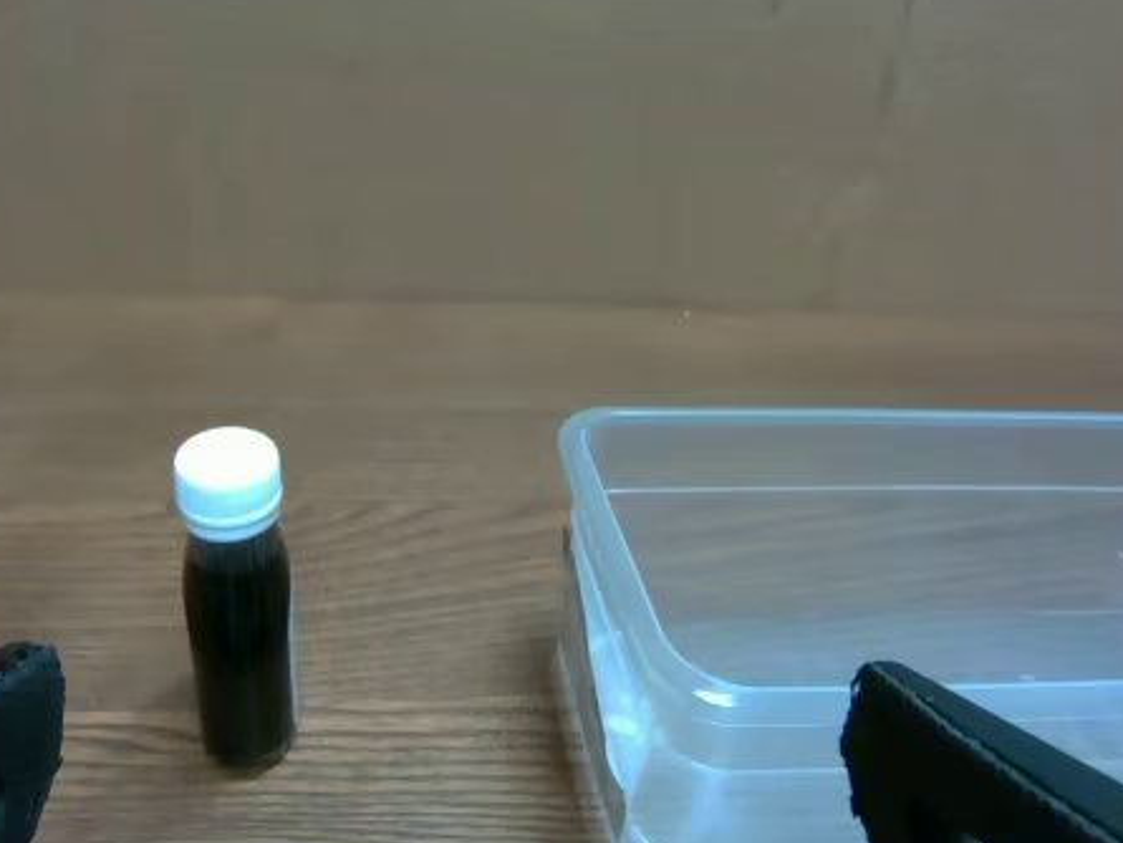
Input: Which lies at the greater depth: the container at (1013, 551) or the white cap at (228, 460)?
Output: container
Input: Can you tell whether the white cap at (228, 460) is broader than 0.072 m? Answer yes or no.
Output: no
